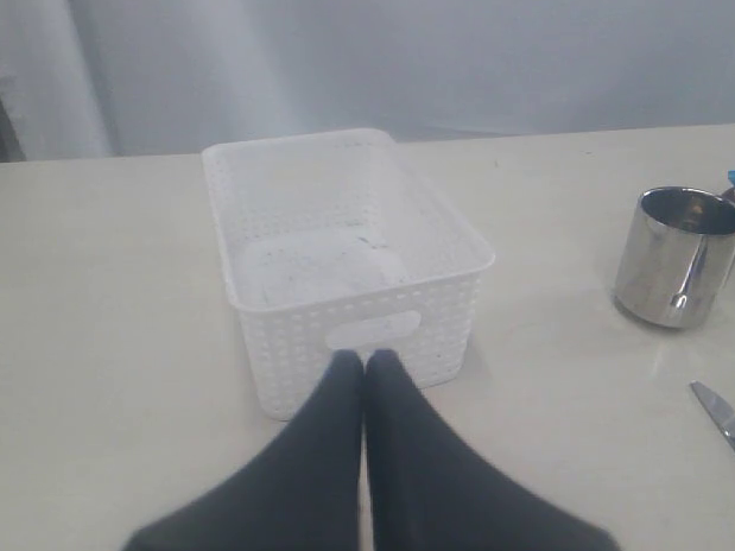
Of the white basket @ (346,258) and pixel (222,425), the camera is farther from the white basket @ (346,258).
Between the steel cup @ (679,258) and pixel (356,211), the object deeper in the scene is pixel (356,211).
As far as I can tell, pixel (496,457) is 13 in from the camera.
The distance separating pixel (222,425) and the white basket @ (346,258) is roughly 7 in.
